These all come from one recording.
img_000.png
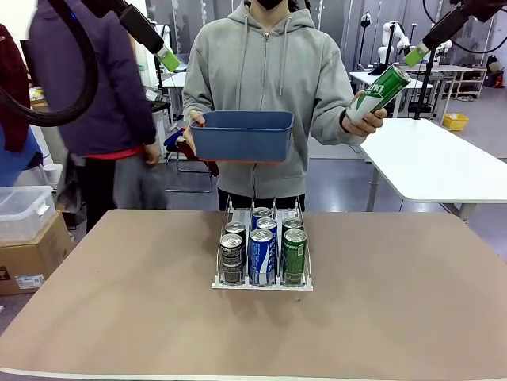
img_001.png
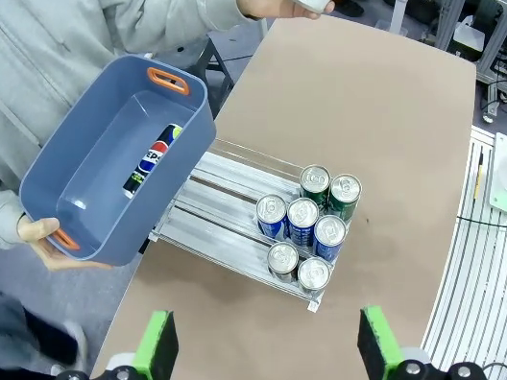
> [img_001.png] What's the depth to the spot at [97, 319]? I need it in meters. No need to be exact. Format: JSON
{"answer_m": 1.5}
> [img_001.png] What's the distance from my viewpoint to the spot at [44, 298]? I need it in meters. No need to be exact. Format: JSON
{"answer_m": 1.6}
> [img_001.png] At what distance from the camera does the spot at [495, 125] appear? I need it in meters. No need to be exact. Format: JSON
{"answer_m": 1.7}
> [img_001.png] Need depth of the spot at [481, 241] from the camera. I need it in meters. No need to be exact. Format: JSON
{"answer_m": 0.7}
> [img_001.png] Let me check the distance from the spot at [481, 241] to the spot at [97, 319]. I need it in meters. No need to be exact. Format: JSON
{"answer_m": 1.7}
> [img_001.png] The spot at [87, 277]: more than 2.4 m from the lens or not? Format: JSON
{"answer": false}
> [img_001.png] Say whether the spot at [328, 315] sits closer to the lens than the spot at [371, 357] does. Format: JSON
{"answer": false}
